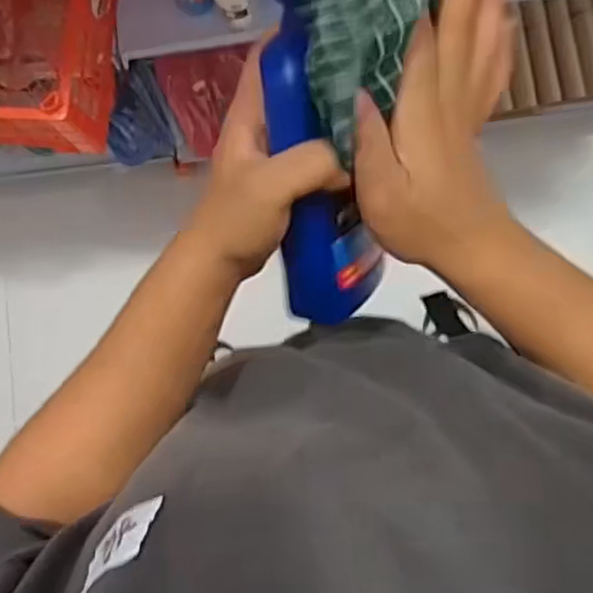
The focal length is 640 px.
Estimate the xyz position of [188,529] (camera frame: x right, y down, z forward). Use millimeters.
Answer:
(-37, 76, 214)

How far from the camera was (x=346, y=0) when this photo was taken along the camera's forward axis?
252 millimetres

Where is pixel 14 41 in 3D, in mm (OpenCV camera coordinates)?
(-376, -339, 790)

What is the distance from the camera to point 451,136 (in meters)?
0.321

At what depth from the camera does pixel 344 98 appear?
0.274 metres

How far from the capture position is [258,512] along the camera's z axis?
0.223 meters

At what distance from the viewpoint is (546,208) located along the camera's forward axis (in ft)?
5.403

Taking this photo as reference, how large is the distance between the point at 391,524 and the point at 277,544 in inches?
1.46

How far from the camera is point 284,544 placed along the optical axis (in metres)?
0.213

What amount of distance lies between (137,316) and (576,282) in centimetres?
22.1

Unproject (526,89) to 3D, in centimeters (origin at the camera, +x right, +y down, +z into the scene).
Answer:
(40.9, -38.1, 119.8)

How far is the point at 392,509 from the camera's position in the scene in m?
0.219

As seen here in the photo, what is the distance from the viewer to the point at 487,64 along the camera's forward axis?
33.0 cm

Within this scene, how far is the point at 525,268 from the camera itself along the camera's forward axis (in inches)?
13.06
